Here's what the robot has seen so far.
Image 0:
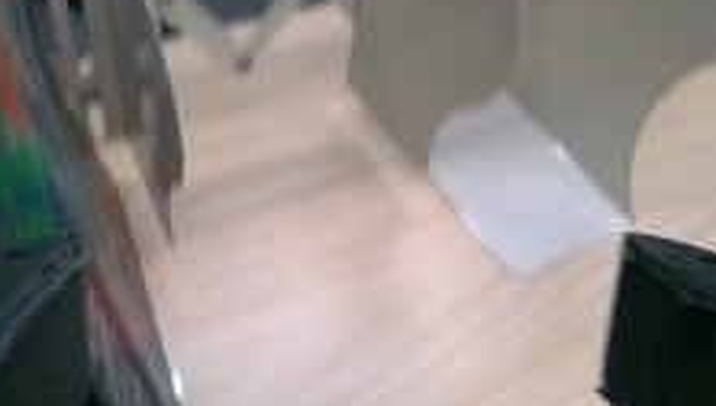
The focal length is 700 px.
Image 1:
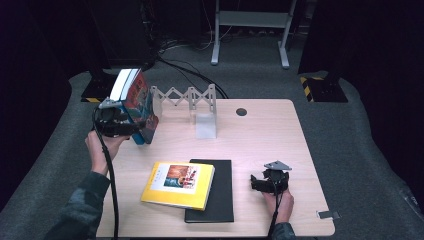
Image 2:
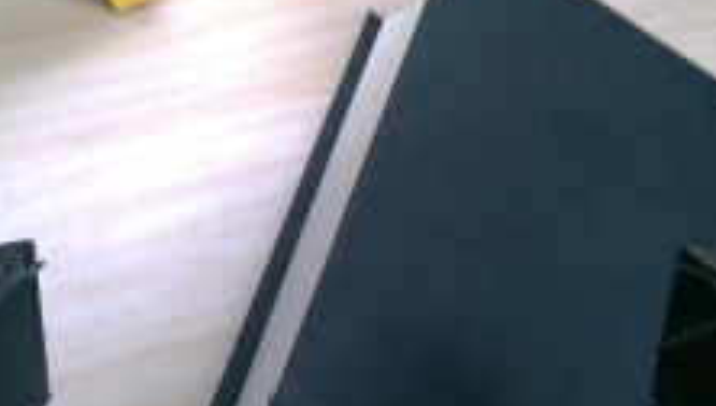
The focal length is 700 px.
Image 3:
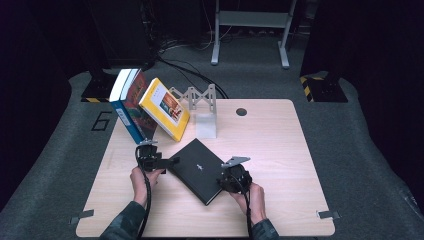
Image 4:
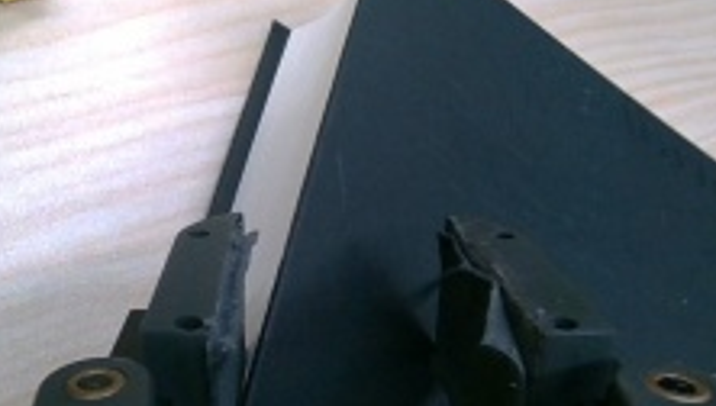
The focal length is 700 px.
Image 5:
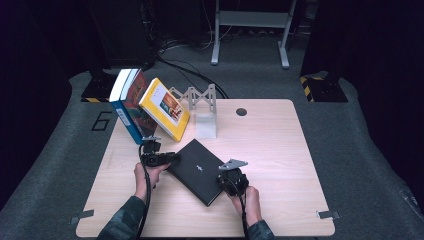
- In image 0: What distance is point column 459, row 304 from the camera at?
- The distance between the lens and point column 459, row 304 is 0.35 m.
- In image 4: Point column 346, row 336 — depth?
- Point column 346, row 336 sits 0.10 m from the camera.
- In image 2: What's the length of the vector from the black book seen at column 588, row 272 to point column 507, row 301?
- Measured in 3D, the distance from the black book seen at column 588, row 272 to point column 507, row 301 is 0.02 m.
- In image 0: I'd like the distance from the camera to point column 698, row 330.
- Seen from the camera, point column 698, row 330 lies at a depth of 0.08 m.
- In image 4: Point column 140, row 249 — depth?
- The image puts point column 140, row 249 at a depth of 0.14 m.
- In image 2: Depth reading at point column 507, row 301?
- Seen from the camera, point column 507, row 301 lies at a depth of 0.13 m.
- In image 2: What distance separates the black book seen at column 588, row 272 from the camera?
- The black book seen at column 588, row 272 is at a depth of 0.14 m.
